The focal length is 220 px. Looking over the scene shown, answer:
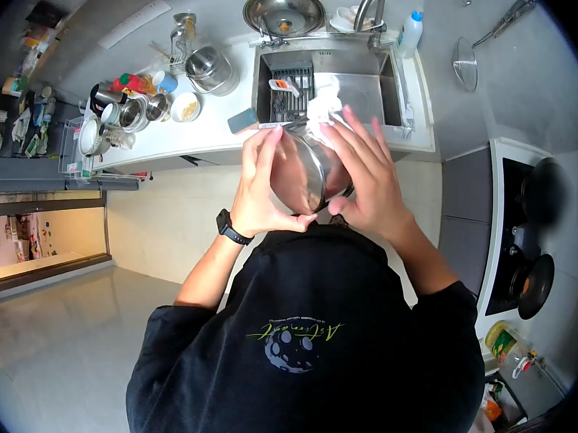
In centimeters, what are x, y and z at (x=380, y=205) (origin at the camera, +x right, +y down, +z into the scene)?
(11.3, -1.4, 25.8)

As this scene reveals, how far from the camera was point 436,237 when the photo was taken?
134.9cm

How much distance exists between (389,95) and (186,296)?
3.604ft

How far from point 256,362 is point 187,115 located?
902 mm

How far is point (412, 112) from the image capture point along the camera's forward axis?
0.676 metres

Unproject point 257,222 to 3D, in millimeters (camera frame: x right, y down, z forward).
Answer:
(-46, 8, 320)

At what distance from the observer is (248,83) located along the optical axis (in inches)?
30.39

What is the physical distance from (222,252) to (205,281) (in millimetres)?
62

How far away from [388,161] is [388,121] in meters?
0.782

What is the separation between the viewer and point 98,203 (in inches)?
68.91

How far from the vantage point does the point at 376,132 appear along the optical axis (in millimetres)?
269

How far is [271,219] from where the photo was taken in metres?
0.314

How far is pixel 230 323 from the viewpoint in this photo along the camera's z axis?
0.268 metres

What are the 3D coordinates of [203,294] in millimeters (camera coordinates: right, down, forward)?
(-148, 136, 351)

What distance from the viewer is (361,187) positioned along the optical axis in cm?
25.2

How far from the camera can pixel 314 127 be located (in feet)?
0.802

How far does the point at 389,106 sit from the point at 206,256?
3.230 ft
